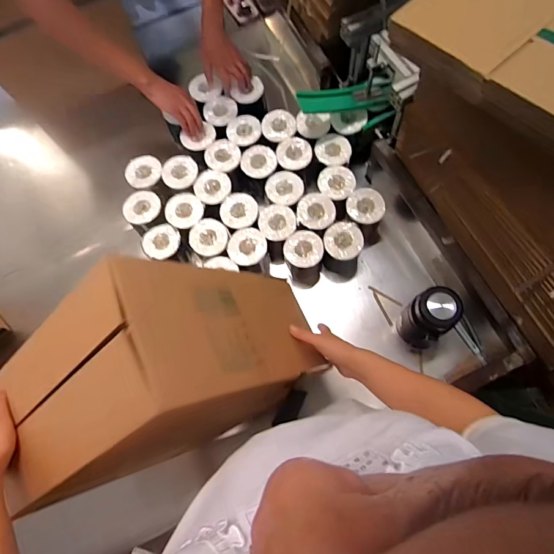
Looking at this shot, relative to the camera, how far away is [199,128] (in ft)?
3.402

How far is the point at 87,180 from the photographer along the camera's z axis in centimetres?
120.8

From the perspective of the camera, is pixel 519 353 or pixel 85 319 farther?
pixel 519 353

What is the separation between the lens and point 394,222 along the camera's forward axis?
42.54 inches

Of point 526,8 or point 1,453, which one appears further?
point 526,8

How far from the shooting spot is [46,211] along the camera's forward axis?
1.209 meters

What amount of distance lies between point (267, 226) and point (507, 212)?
1.664 ft

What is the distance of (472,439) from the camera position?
450mm

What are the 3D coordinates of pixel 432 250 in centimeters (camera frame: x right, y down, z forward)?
(37.6, -6.4, 96.0)

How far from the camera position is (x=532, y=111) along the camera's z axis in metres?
0.596

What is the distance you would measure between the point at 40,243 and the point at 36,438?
866 mm

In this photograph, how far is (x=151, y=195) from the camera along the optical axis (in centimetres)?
100.9

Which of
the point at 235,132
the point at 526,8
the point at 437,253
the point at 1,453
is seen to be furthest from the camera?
the point at 235,132

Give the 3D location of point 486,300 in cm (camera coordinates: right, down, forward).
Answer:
(45.6, 5.1, 86.6)

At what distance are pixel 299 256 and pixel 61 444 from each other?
61.1 centimetres

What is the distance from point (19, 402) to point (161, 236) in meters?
0.460

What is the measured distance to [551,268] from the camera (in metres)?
0.723

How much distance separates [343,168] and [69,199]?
0.825 m

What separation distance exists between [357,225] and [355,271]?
123mm

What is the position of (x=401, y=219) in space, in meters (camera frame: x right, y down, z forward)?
(0.323, -0.150, 1.031)

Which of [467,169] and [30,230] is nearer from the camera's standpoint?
[467,169]

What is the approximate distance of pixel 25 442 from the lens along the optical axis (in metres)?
0.538

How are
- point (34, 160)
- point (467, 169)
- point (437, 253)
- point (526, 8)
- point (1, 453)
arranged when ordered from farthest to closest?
point (34, 160)
point (437, 253)
point (467, 169)
point (526, 8)
point (1, 453)
